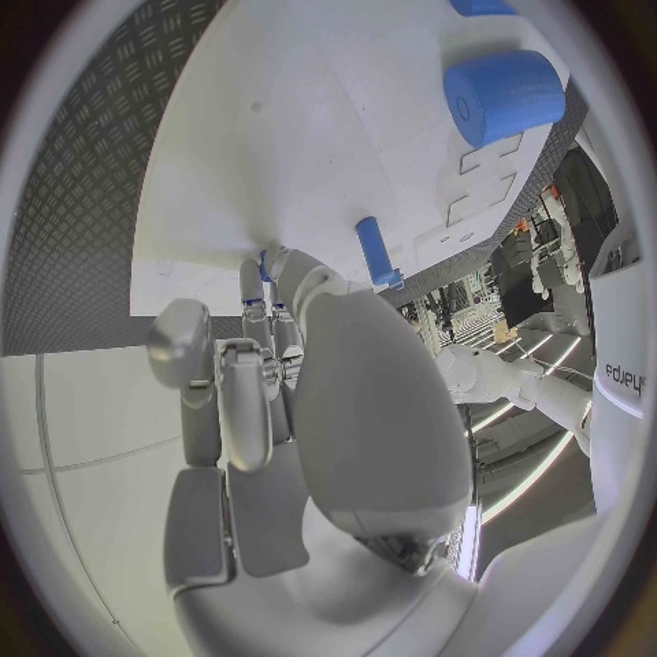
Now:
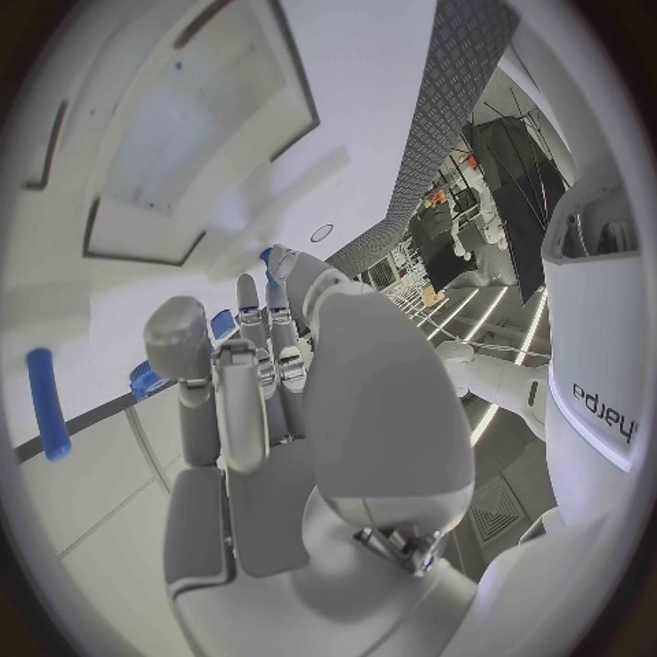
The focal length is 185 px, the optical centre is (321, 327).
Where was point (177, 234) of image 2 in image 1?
[458, 213]
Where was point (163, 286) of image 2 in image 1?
[409, 232]
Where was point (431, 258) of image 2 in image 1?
[508, 289]
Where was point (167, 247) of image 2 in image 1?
[453, 215]
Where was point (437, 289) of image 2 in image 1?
[510, 325]
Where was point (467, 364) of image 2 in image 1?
[536, 380]
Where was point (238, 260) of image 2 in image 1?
[434, 236]
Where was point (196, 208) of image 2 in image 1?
[467, 208]
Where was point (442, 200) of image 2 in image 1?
[524, 228]
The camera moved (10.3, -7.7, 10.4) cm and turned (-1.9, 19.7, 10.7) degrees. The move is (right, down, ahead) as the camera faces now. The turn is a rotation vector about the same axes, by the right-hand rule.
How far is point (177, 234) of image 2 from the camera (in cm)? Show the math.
Match in image 1: (458, 213)
Lens distortion: too large to triangulate
Depth by eye ~ 4.8 cm
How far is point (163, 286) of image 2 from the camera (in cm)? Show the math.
Match in image 1: (409, 232)
Lens distortion: too large to triangulate
Depth by eye ~ 8.2 cm
